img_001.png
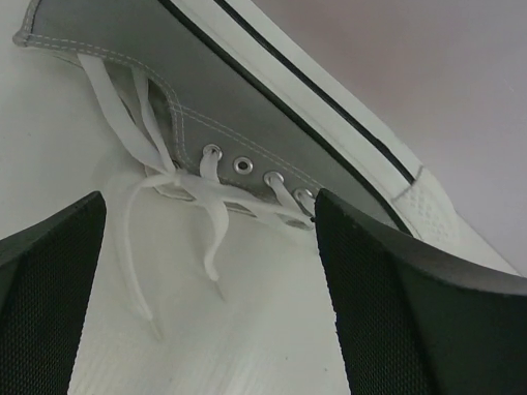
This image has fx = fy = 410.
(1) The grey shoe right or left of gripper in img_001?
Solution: left
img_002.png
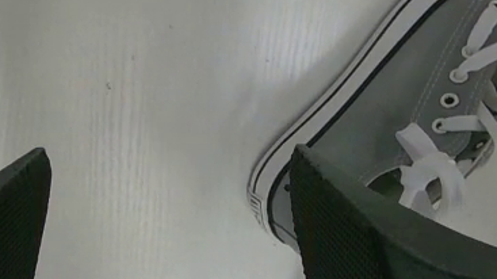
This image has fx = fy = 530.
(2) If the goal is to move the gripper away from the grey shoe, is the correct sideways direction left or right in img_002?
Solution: left
